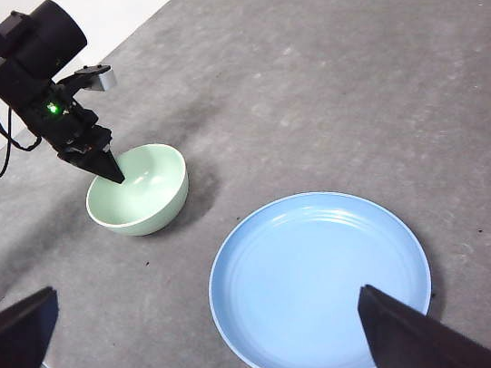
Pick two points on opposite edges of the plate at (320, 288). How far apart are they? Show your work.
True size ≈ 19.8 cm
Opposite edges: (248, 364), (385, 208)
Size in the image = √((385 − 248)² + (364 − 208)²) = 208 px
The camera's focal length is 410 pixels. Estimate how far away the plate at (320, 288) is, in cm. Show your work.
Distance from the camera = focal length × true size ÷ size in the image = 410 × 19.8 ÷ 208 = 39.0 cm
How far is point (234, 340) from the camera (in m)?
0.375
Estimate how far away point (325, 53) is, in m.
0.637
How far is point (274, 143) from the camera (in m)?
0.549
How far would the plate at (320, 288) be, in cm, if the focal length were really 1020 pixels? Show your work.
Distance from the camera = focal length × true size ÷ size in the image = 1020 × 19.8 ÷ 208 = 97.1 cm
